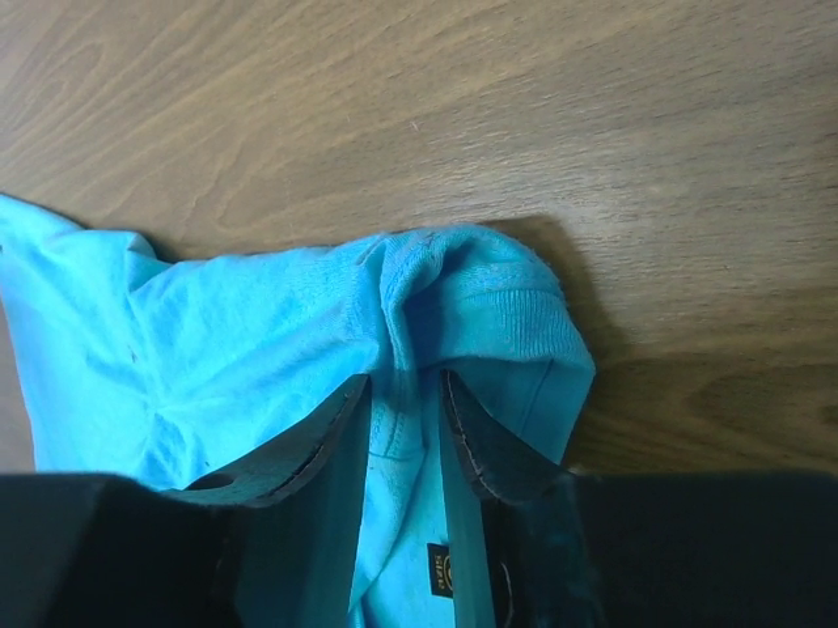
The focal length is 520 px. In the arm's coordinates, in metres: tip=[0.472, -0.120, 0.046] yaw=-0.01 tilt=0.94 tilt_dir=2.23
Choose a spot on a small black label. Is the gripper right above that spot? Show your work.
Small black label: at (437, 552)
Going straight down, the gripper lands at: (403, 384)
Error right in the picture ≈ 0.003 m
Error up in the picture ≈ -0.060 m
Picture right, in the arm's axes = (cos(yaw), sin(yaw)) = (cos(-0.01), sin(-0.01)) = (1.000, -0.010)
Picture up, in the arm's axes = (-sin(yaw), cos(yaw)) = (0.010, 1.000)
Move = error right * picture right + error up * picture up = 0.003 * (1.000, -0.010) + (-0.060) * (0.010, 1.000) = (0.002, -0.060) m
New position = tip + move = (0.472, -0.120) + (0.002, -0.060) = (0.474, -0.180) m
Distance to move = sqrt(0.002^2 + (-0.060)^2) = 0.060 m
Lined up (within 0.02 m)? 0.060 >= 0.02, so no
